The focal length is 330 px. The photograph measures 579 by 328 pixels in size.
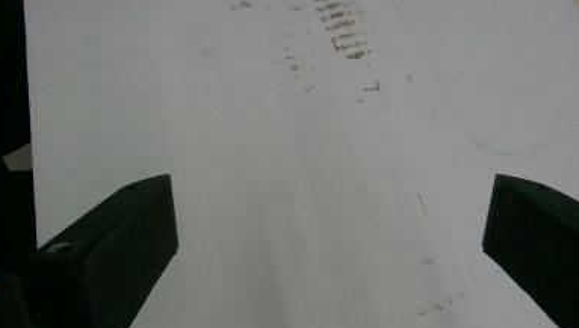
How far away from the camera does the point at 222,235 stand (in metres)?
0.206

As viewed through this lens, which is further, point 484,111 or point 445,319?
point 484,111

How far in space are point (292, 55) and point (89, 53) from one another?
0.150 metres

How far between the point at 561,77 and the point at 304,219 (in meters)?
0.274

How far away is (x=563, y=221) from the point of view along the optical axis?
0.068 metres

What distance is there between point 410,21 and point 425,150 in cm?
12.9

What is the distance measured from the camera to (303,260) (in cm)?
20.5

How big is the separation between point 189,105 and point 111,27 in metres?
0.092

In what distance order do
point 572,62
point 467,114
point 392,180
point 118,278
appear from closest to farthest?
point 118,278
point 392,180
point 467,114
point 572,62

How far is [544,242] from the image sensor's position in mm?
72

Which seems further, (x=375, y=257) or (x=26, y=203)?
(x=26, y=203)

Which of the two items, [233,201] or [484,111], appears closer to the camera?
[233,201]

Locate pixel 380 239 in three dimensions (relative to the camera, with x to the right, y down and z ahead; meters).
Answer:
(0.060, 0.050, 0.215)

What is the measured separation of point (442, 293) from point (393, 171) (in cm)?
8.6

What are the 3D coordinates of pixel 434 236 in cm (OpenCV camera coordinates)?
(9.9, 4.9, 22.0)

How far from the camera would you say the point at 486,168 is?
0.244 meters

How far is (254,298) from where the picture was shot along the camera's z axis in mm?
194

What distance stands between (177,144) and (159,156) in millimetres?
14

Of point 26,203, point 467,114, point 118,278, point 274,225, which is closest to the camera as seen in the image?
point 118,278

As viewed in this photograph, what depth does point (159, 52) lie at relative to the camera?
0.252 m

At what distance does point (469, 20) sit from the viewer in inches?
11.94

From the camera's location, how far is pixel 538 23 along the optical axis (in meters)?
0.313

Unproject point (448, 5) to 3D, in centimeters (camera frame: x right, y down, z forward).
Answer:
(15.1, -15.1, 30.8)
